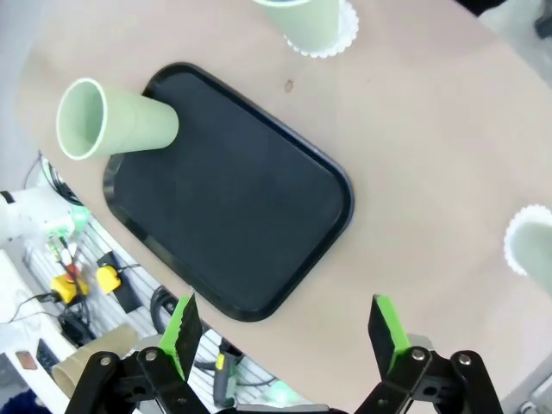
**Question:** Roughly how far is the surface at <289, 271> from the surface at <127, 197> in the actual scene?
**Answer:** About 10.9 inches, straight-line.

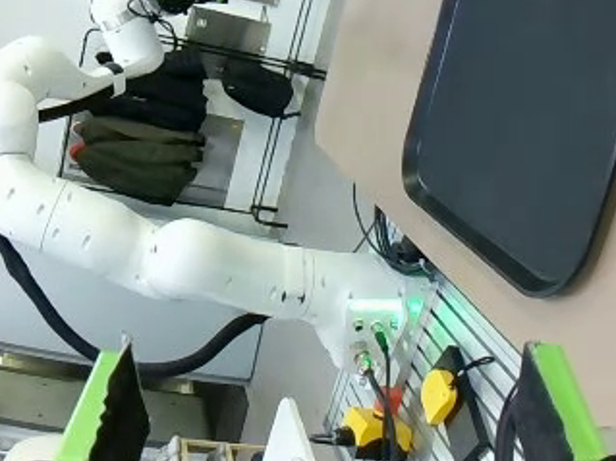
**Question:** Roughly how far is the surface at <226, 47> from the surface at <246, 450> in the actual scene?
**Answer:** About 95.7 inches, straight-line.

